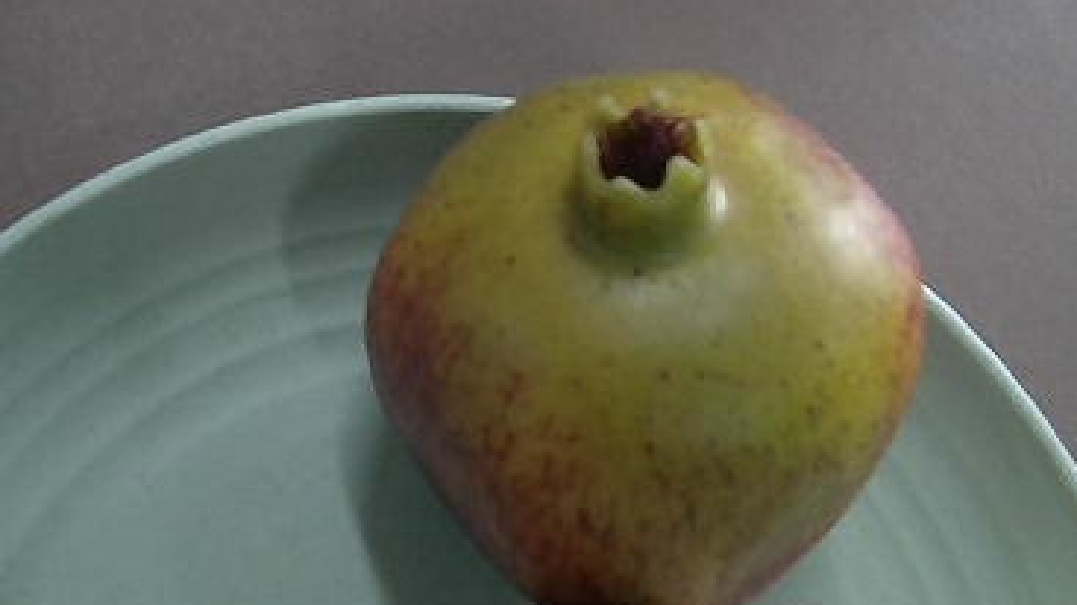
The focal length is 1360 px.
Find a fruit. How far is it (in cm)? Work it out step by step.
Location: (644, 301)
Opposite edges: (455, 146), (833, 524)
Size in the image = √((833 − 455)² + (524 − 146)²) = 535 px
Physical size ≈ 7.1 cm
Depth = focal length × physical size / size in the image = 1360 × 7.1 / 535 = 18.0 cm
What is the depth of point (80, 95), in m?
0.243
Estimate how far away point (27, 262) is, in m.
0.206
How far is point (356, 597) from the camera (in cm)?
22.1
